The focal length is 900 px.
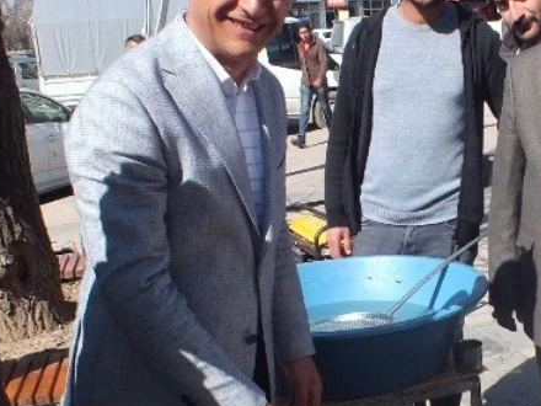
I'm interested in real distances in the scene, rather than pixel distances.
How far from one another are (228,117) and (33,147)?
10.1 m

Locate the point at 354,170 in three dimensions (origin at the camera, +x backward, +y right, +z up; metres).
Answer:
(-3.70, 0.35, 0.13)

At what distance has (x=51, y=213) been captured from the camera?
1104 cm

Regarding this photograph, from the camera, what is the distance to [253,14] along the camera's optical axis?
77.0 inches

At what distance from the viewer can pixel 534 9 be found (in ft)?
10.8

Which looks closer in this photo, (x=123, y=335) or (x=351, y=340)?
(x=123, y=335)

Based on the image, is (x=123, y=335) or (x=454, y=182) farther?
(x=454, y=182)

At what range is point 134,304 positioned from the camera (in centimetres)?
183

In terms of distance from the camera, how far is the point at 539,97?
2.74 meters

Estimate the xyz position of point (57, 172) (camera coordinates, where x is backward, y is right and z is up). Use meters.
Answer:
(-12.20, -2.62, 0.37)

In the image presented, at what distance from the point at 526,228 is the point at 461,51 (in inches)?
35.4

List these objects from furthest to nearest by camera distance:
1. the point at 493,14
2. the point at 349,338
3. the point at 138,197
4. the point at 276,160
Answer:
the point at 493,14
the point at 349,338
the point at 276,160
the point at 138,197

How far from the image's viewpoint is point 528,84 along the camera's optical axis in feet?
9.12

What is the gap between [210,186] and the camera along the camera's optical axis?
6.31 feet

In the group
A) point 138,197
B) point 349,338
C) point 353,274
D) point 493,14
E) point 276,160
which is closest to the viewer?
point 138,197

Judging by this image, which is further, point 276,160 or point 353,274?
point 353,274

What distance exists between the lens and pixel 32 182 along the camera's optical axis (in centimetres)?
580

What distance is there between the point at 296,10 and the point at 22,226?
134ft

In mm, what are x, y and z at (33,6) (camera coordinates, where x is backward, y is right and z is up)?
(-23258, -5481, 4662)

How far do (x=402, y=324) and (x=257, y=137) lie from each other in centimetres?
87

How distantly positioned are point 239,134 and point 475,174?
1.69m

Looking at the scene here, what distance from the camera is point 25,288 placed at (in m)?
5.62

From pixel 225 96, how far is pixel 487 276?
157 cm
